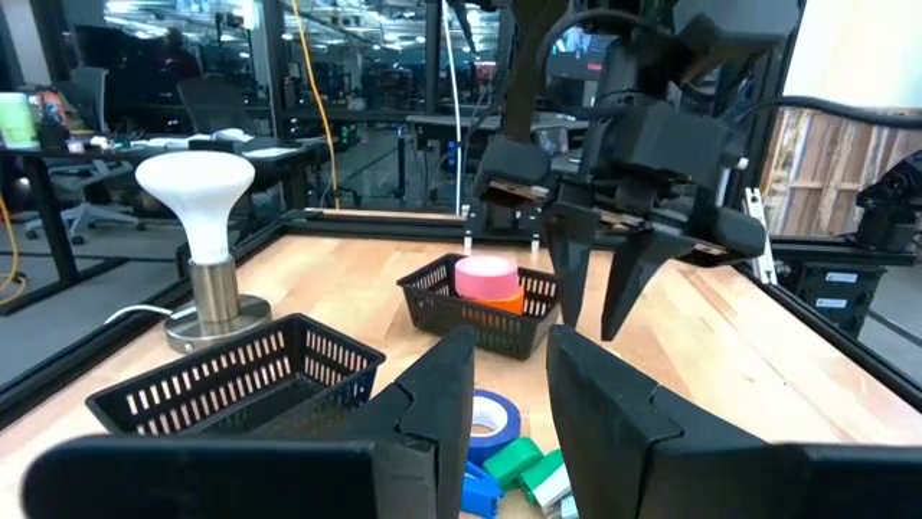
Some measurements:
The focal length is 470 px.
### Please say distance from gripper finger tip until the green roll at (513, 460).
21.8 centimeters

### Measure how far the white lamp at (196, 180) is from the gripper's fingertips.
38.5 centimeters

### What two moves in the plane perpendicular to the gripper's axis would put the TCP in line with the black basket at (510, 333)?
3.1 centimeters to the right, 15.1 centimeters down

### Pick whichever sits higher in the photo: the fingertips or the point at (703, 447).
the fingertips

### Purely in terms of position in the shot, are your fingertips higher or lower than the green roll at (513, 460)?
higher

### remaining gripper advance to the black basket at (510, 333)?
28.8 centimeters

